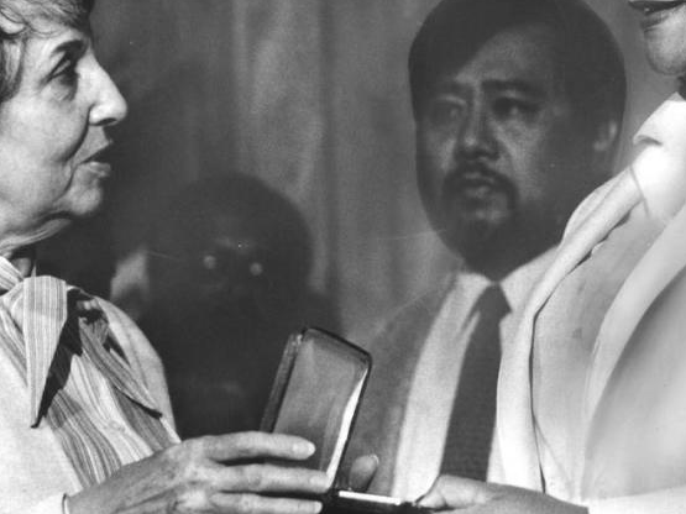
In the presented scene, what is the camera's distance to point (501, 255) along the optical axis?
294 cm

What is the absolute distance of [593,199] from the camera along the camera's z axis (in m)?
2.91

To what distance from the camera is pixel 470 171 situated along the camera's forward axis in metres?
2.95

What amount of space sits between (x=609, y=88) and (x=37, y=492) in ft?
4.28

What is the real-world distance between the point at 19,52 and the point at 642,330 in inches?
49.4

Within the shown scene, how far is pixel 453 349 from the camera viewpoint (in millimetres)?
2923

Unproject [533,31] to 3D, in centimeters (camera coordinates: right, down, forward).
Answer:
(37, -44, 296)

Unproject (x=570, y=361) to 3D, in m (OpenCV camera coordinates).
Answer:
(0.42, 0.20, 2.84)

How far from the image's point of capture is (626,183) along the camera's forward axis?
9.48 feet

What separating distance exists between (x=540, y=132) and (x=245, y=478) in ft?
2.97

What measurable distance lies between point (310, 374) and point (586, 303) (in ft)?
1.82

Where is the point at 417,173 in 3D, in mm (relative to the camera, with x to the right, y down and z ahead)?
(146, -164, 2983)

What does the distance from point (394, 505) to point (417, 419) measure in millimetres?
315

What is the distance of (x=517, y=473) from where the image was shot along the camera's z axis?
2800mm

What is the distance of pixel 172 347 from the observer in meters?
3.01

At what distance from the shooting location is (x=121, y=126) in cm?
296

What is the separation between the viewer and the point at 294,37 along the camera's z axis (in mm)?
3036

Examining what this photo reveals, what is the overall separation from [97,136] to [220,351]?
1.58 feet
